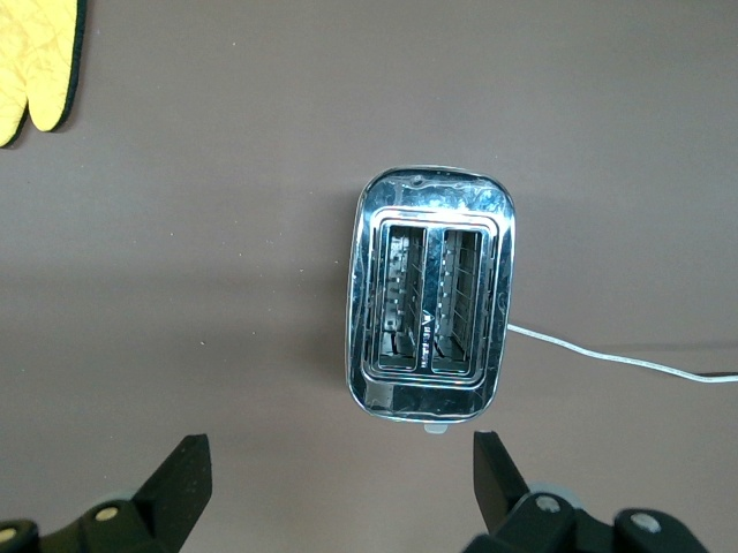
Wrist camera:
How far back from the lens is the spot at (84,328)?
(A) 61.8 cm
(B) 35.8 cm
(A) 61.8 cm

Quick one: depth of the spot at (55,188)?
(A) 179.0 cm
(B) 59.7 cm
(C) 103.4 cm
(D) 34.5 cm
(B) 59.7 cm

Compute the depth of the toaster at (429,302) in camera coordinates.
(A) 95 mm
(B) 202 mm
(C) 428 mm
(C) 428 mm

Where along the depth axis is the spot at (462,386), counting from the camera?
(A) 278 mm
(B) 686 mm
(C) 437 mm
(C) 437 mm

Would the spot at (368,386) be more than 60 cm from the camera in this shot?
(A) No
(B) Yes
(A) No

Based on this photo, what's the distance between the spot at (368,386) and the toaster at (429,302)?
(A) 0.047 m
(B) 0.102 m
(B) 0.102 m

